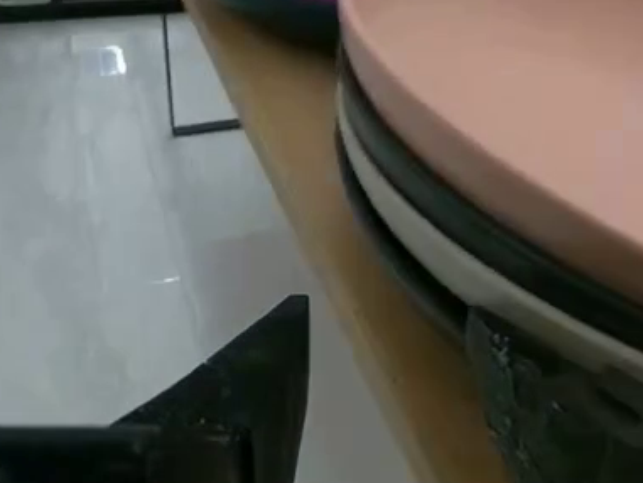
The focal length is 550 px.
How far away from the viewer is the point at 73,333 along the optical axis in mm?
303

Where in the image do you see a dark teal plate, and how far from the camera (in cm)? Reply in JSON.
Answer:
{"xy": [282, 16], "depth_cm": 21.5}

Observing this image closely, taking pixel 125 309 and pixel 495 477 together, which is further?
pixel 125 309

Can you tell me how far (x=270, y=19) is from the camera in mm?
221

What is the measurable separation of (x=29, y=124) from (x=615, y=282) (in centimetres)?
45.1

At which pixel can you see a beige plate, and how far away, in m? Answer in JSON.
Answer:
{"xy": [407, 225], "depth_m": 0.111}

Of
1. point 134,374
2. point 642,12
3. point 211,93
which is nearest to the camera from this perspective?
point 642,12

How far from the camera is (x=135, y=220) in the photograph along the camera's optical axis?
14.49 inches

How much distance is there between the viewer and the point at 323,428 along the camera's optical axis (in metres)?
0.280

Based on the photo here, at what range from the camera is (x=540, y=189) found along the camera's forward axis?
0.276 ft

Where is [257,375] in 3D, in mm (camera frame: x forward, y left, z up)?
(72, 8, -17)

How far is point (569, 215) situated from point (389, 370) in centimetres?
6.7

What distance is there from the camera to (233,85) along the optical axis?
22.6cm

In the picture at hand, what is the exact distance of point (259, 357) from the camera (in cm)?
7.8

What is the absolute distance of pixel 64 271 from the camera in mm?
332

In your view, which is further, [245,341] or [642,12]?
[642,12]

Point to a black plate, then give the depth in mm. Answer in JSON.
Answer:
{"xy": [368, 108], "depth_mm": 116}

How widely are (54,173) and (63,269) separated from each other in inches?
3.75

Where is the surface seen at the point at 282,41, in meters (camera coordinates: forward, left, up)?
(0.247, 0.018, 0.091)

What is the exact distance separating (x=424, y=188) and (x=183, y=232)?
0.934ft
